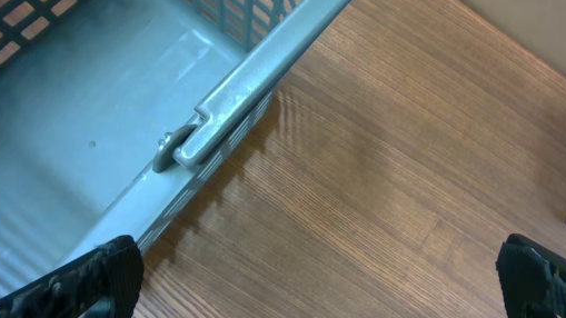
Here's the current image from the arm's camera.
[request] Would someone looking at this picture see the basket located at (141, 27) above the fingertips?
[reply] yes
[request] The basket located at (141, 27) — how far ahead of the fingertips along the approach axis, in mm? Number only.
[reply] 341
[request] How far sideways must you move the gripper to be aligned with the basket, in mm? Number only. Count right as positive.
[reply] -204
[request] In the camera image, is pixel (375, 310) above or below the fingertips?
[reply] below
